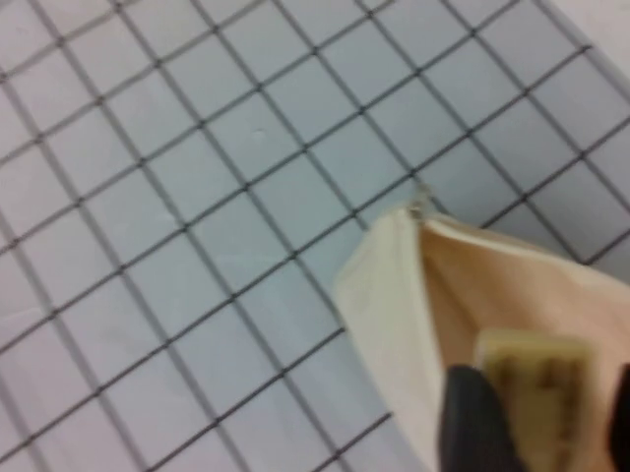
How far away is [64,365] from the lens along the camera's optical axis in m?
0.318

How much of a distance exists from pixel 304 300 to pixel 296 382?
4.4cm

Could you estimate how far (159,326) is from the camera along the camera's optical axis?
322 millimetres

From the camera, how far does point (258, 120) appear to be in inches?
13.91

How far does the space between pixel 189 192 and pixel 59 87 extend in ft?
0.341

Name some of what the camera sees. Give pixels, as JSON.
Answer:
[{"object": "eraser", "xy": [536, 366]}]

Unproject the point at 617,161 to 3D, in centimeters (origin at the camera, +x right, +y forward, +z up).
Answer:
(17.9, 34.4, 4.7)

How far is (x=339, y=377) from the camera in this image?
0.314 meters

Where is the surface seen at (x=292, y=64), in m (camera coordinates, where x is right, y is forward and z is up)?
(-0.008, 0.362, 0.109)

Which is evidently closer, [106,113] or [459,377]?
[459,377]

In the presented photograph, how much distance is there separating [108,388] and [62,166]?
131 millimetres

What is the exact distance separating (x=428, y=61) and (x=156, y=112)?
0.167 meters

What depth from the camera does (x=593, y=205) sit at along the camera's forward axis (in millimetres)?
337

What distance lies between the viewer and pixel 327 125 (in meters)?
0.350

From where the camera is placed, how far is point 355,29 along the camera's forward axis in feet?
1.202

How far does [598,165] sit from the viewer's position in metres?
0.344

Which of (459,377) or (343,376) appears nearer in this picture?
(459,377)
